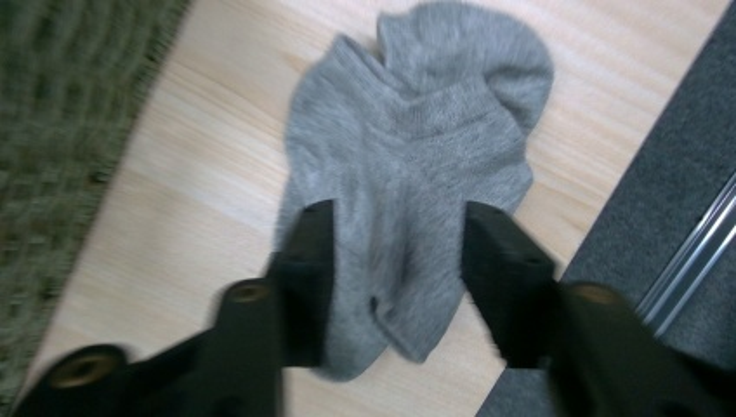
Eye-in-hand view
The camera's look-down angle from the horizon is 80°.
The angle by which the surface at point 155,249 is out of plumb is 90°.
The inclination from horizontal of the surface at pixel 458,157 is 5°.
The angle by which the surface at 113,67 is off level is 89°.
